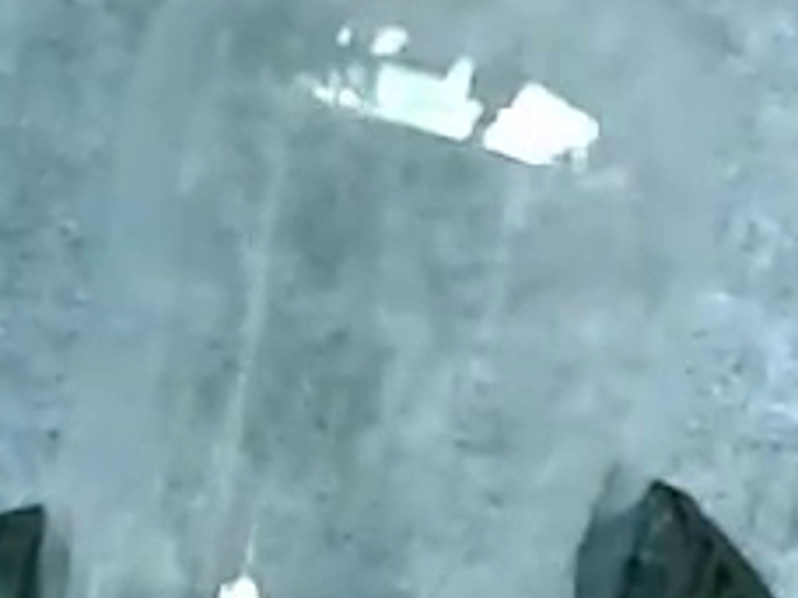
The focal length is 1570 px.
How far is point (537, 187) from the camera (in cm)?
12.7
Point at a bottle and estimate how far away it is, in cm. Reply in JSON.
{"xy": [414, 162], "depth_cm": 12.6}
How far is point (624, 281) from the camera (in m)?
0.132
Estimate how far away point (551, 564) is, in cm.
13.6
